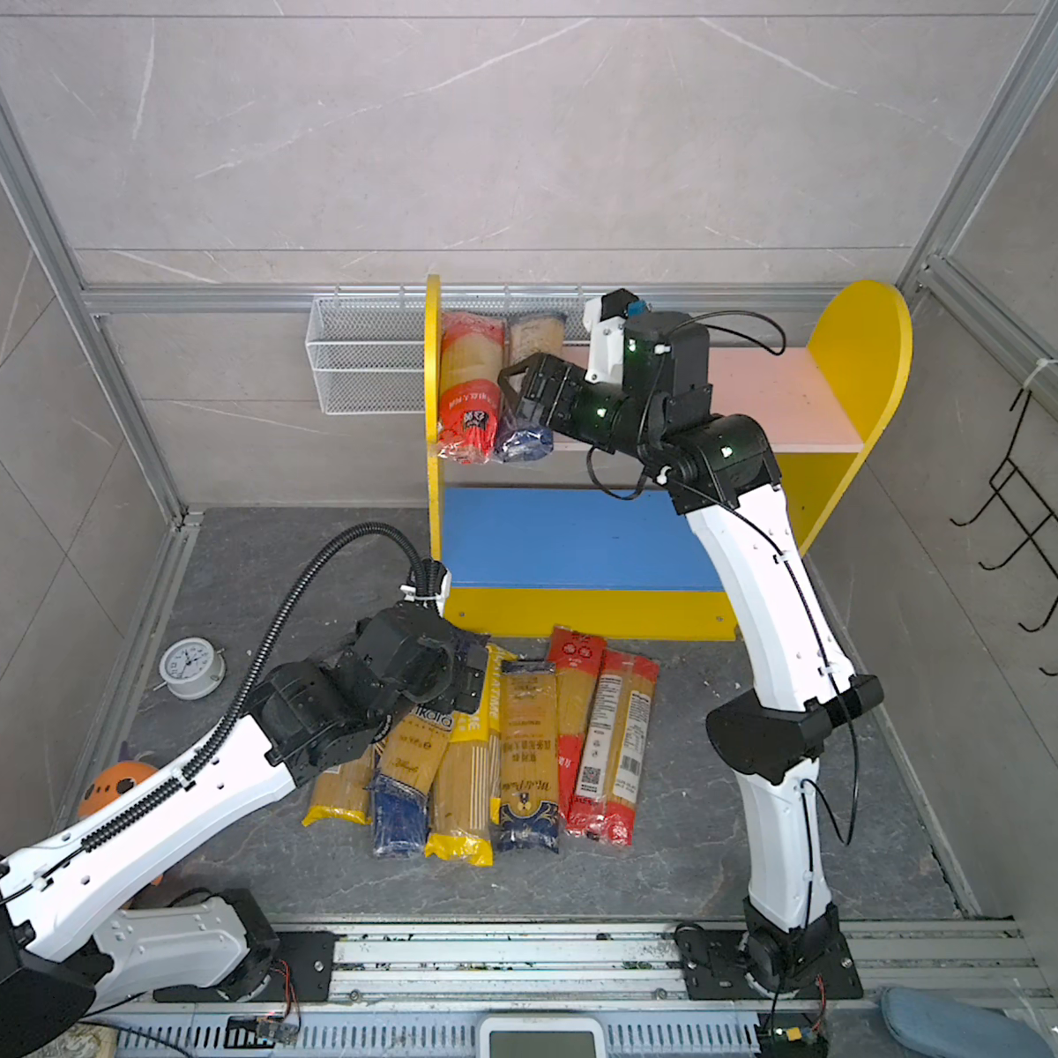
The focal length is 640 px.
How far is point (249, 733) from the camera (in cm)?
46.7
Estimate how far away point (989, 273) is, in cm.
81.8
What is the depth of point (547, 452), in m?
0.688
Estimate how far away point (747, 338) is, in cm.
56.1
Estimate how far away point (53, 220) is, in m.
0.854
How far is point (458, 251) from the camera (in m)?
0.893
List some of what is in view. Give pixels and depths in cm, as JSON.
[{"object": "red clear spaghetti bag", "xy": [473, 346], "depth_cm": 80.2}, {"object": "blue-end Chinese spaghetti bag", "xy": [531, 709], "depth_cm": 91.9}, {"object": "blue Ankara spaghetti bag", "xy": [417, 741], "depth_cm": 84.7}, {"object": "round white gauge clock", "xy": [189, 666], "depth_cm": 96.9}, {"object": "yellow shelf unit frame", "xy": [881, 339], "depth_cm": 67.4}, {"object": "pink upper shelf board", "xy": [788, 390], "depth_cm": 79.9}]
